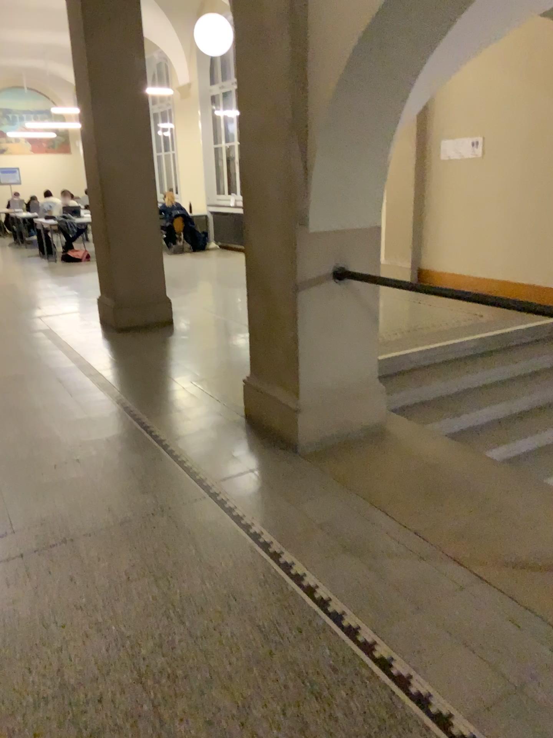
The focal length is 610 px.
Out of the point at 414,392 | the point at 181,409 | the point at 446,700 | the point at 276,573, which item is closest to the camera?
the point at 446,700

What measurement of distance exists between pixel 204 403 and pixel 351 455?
1.19 meters

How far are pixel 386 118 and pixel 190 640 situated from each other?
236 cm

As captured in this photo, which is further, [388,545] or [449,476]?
[449,476]

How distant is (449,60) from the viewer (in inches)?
113

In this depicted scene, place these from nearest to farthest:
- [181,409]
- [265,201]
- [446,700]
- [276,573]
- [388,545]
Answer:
[446,700]
[276,573]
[388,545]
[265,201]
[181,409]

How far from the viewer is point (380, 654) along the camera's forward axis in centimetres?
186

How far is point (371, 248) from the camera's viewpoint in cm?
325

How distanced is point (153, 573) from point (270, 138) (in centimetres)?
206

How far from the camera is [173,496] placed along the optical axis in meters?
2.86

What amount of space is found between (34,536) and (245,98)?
7.75ft

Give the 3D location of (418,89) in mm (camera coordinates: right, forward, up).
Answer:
(667, 2859, 1270)

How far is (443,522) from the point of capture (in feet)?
8.40

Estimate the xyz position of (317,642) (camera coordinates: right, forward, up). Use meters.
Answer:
(0.13, 1.92, -0.89)

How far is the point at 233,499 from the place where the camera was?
9.21ft

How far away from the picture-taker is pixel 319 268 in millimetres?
3096

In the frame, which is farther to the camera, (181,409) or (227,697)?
(181,409)

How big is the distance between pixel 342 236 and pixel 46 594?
6.82ft

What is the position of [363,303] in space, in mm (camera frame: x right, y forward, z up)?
(472, 3291, 313)

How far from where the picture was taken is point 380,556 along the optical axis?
2.34 metres

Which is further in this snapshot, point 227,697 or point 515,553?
point 515,553

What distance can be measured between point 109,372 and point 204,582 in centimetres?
271

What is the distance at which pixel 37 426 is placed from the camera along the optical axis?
12.1 feet
